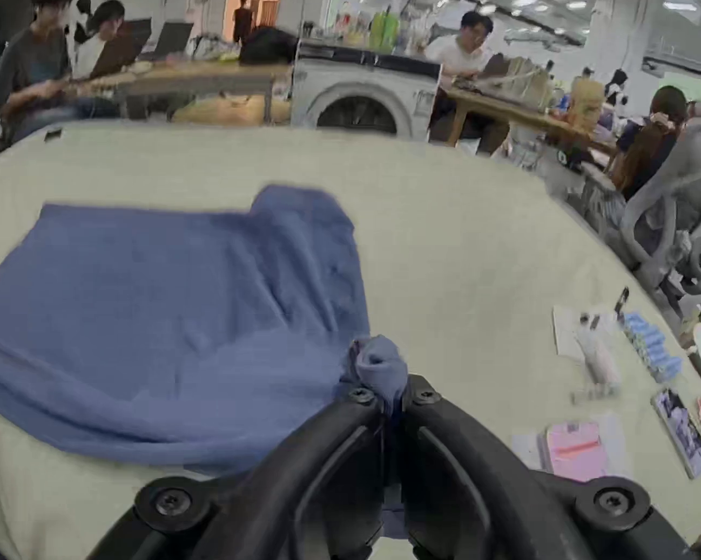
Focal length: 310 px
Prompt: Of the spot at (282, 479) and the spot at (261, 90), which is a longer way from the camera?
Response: the spot at (261, 90)

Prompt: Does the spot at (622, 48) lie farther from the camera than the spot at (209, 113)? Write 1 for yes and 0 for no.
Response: 1

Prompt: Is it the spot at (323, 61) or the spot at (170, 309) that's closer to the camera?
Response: the spot at (170, 309)

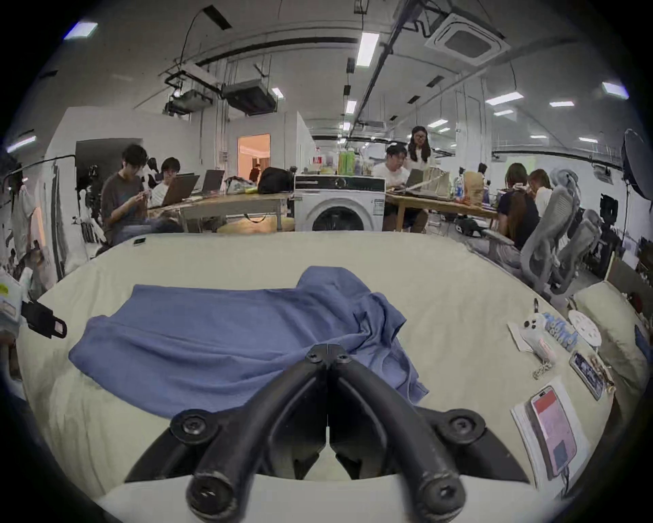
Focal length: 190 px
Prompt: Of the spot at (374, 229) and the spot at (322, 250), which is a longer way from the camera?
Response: the spot at (374, 229)

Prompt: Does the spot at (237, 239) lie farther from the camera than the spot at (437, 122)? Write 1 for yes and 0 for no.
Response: 0

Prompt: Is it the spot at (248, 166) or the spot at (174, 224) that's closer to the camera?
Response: the spot at (174, 224)

